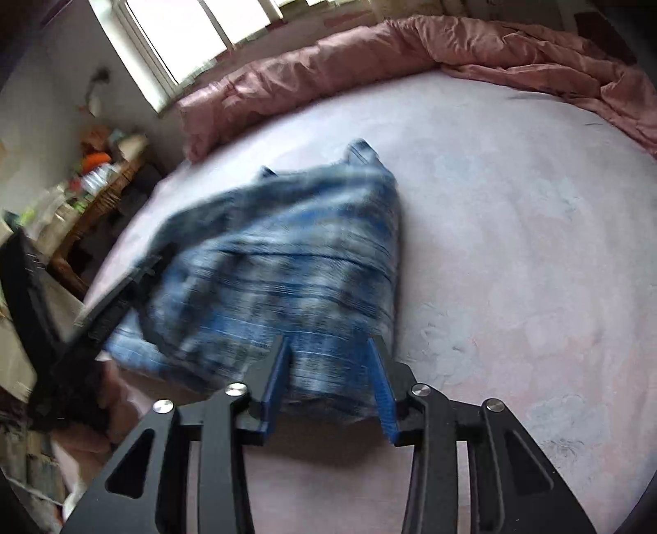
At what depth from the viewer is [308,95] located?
2.080 feet

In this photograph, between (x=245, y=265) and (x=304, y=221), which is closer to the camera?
(x=245, y=265)

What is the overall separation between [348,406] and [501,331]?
108mm

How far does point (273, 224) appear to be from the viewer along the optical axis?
16.6 cm

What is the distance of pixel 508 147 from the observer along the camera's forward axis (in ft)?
0.75

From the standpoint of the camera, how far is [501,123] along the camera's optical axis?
0.859ft

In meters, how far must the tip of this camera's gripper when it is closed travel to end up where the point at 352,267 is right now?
0.05

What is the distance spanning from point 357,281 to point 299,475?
0.13 meters

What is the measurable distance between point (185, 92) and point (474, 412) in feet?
4.93

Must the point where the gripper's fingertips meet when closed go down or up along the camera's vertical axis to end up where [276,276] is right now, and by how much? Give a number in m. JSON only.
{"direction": "up", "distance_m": 0.037}

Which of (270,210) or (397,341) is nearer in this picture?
(397,341)

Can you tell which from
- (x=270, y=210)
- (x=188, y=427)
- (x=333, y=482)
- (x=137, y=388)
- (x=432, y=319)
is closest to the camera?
(x=188, y=427)

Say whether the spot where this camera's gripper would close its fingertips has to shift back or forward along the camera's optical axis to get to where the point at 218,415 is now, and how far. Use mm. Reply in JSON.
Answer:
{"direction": "back", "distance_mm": 68}

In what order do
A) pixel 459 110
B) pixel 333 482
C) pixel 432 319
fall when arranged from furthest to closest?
pixel 459 110, pixel 432 319, pixel 333 482

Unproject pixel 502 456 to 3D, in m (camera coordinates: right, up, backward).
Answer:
(0.047, -0.048, -0.042)

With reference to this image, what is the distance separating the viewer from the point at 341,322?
124 millimetres

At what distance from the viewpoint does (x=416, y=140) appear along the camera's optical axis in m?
0.30

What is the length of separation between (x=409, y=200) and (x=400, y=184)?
32 millimetres

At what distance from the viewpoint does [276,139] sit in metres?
0.53

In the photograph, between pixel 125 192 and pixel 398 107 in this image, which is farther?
pixel 125 192

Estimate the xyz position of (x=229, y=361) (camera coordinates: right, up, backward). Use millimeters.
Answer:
(-52, -44, -121)

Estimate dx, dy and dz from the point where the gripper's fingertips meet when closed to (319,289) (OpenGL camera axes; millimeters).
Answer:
(-6, 30, -3)

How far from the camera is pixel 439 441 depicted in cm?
5.1

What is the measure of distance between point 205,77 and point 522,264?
4.562 ft

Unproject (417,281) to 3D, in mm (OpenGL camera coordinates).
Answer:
(67, -3, -180)

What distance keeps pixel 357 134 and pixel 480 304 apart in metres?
0.35

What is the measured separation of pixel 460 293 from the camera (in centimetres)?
16.0
